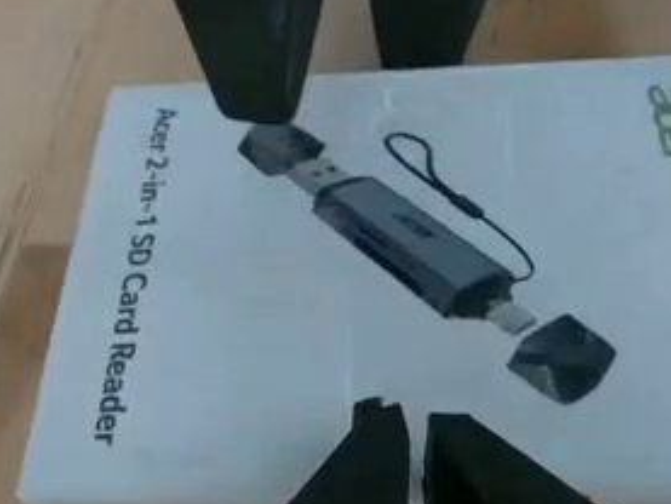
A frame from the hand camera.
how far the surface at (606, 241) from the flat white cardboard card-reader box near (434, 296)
about 31 millimetres
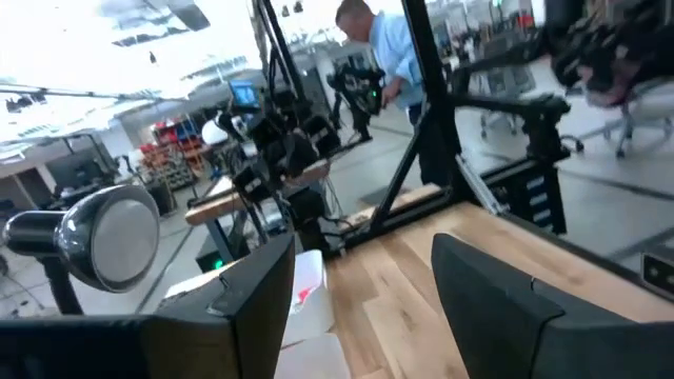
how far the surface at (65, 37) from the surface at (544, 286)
about 5477 millimetres
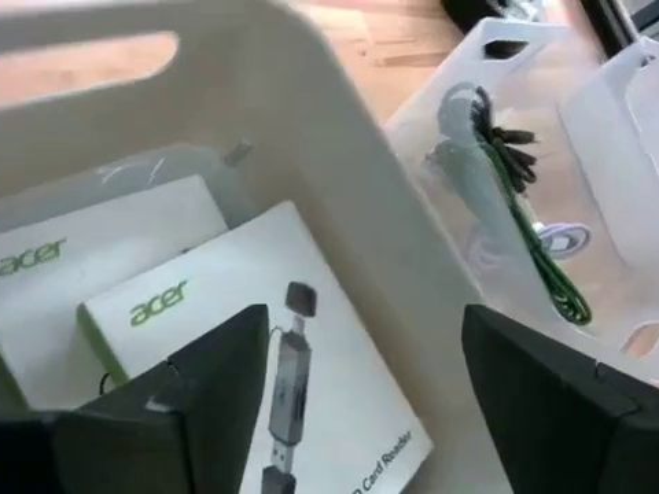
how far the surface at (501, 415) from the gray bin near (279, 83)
about 133 millimetres
